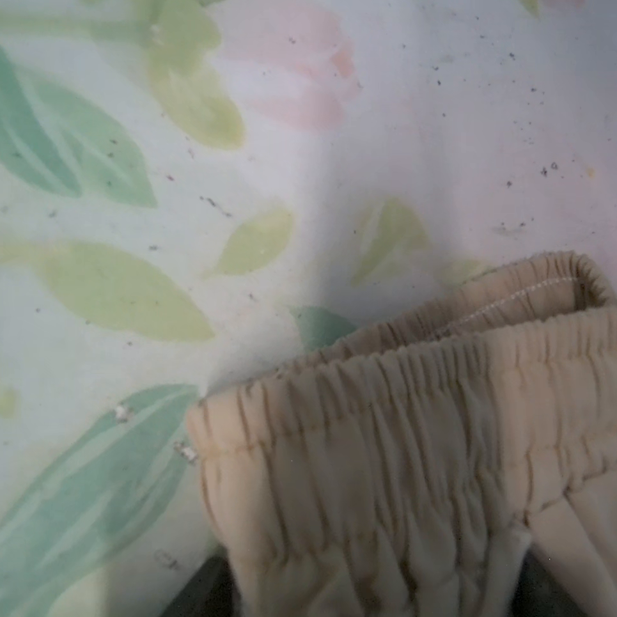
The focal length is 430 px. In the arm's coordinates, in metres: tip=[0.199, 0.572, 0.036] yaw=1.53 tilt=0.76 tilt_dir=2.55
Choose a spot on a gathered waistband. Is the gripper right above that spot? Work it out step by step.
Gathered waistband: at (502, 392)
Spot straight below the gripper: (355, 572)
Error right in the picture ≈ 0.035 m
Error up in the picture ≈ 0.036 m
Picture right, in the arm's axes = (cos(yaw), sin(yaw)) = (cos(1.53), sin(1.53)) = (0.041, 0.999)
Picture up, in the arm's axes = (-sin(yaw), cos(yaw)) = (-0.999, 0.041)
Move = error right × picture right + error up × picture up = 0.035 × (0.041, 0.999) + 0.036 × (-0.999, 0.041) = (-0.035, 0.036) m
Target = tip + move = (0.199, 0.572) + (-0.035, 0.036) = (0.164, 0.608) m
Length of the move = √((-0.035)² + 0.036²) = 0.050 m
Lined up (within 0.02 m)? 0.050 ≥ 0.02, so no
